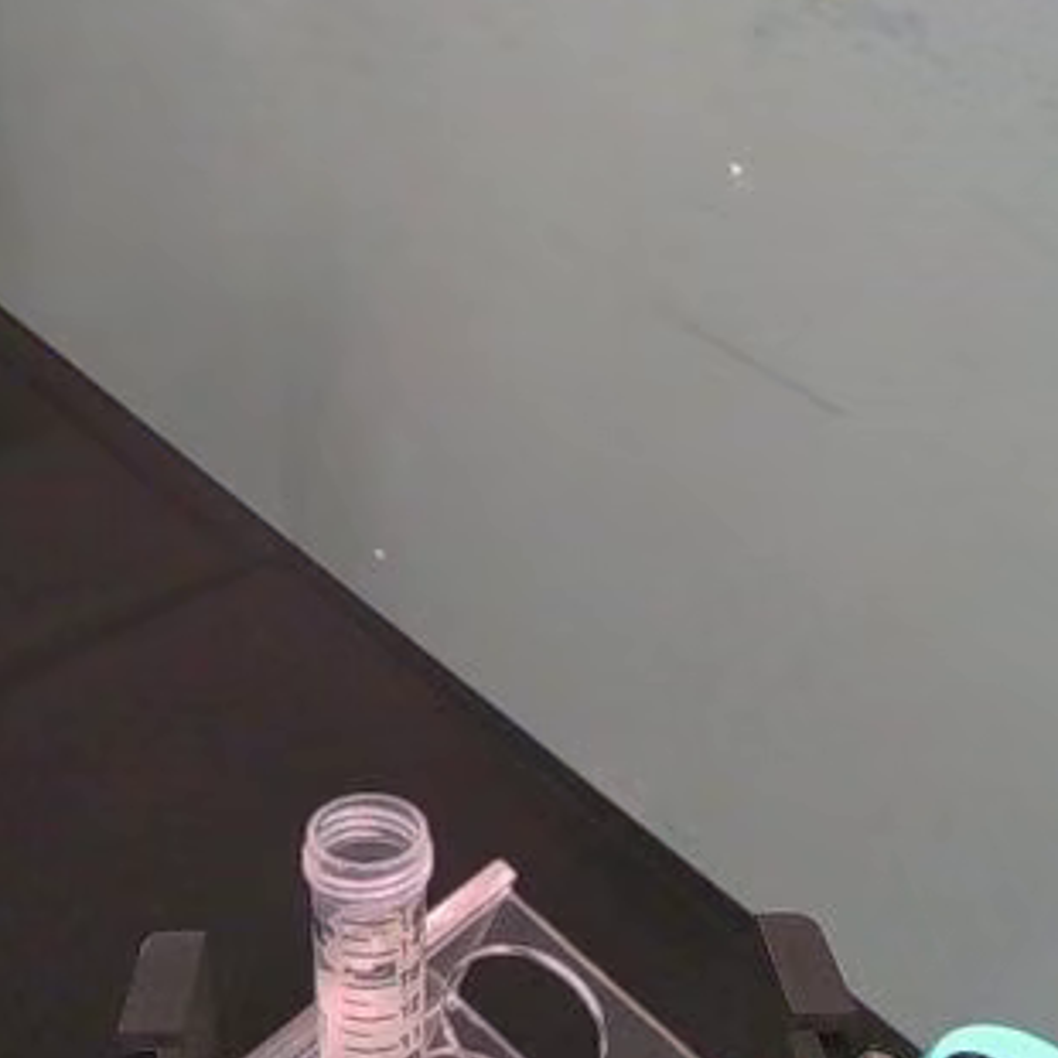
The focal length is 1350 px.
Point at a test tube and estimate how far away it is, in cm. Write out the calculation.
Location: (363, 981)
Edge pixels: (319, 1015), (431, 1015)
Apparent span = 431 - 319 = 112 px
Real span ≈ 1.7 cm
Depth = focal length · real span / apparent span = 1350 · 1.7 / 112 = 20.5 cm
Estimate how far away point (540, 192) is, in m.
0.750
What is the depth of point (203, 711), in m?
0.368
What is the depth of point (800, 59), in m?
0.636
